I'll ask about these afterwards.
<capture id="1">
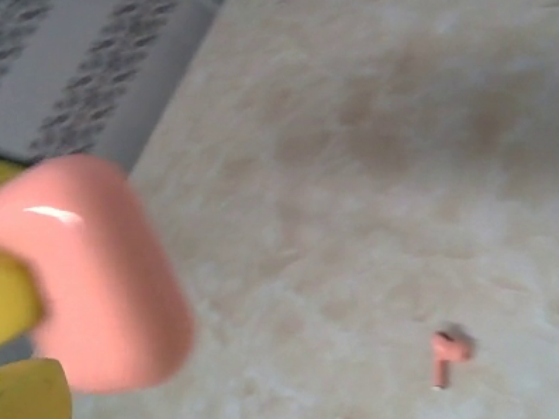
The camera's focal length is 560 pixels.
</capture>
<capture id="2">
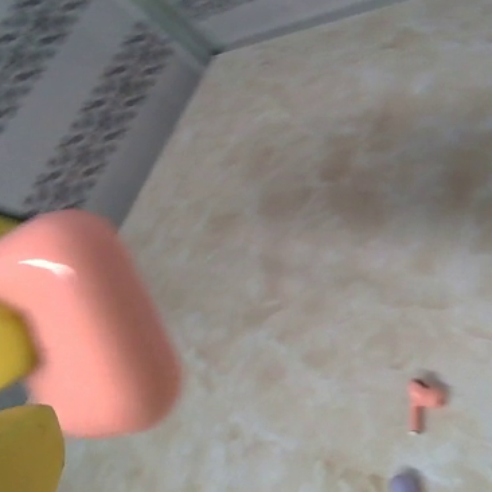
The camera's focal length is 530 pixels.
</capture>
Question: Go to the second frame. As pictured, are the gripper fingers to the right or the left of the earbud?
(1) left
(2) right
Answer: 1

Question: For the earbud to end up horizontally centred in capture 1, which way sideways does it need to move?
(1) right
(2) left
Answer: 2

